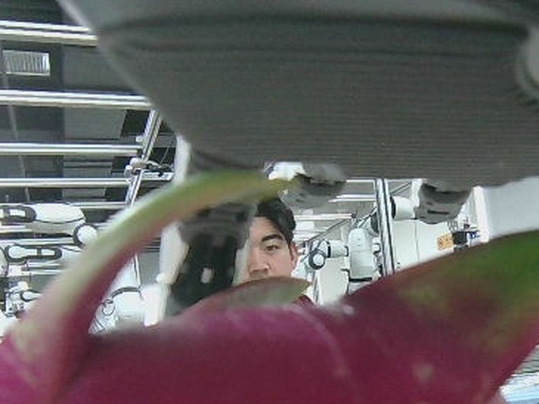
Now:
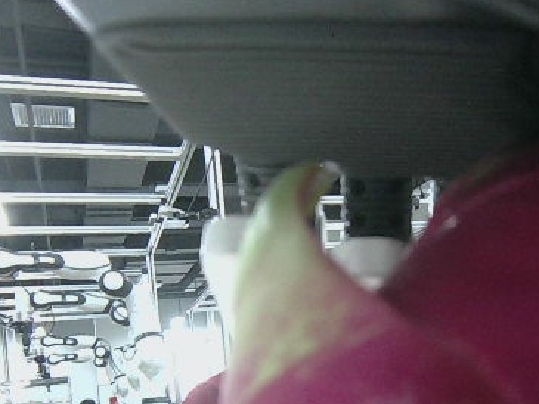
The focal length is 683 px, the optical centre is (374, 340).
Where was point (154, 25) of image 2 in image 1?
moved
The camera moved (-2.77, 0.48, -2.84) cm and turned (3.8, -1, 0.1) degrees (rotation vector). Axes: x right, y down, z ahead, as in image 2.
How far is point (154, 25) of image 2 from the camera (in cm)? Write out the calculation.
Match in image 1: it moved, so can't triangulate
Estimated depth ≈ 7.5 cm
